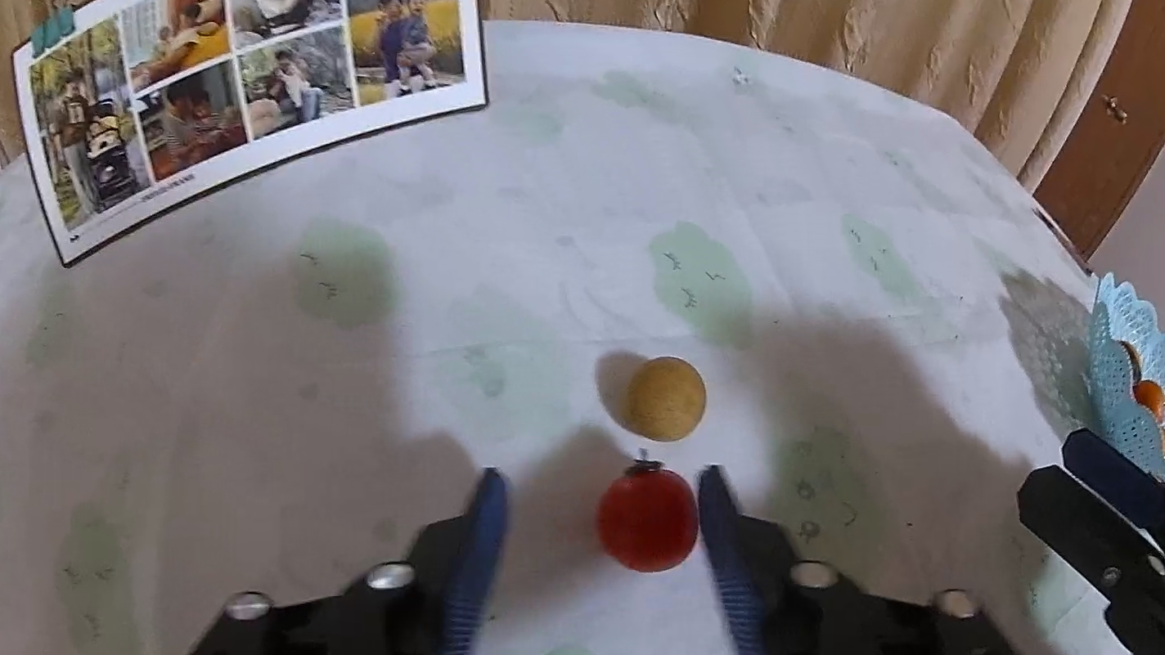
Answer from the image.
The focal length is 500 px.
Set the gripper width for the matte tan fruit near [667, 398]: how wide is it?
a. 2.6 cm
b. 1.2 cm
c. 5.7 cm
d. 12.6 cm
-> a
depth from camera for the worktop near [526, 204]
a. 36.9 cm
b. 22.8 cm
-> b
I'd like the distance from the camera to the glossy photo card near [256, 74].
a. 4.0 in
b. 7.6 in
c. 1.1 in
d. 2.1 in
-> b
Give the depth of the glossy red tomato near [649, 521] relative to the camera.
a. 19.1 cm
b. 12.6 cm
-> b
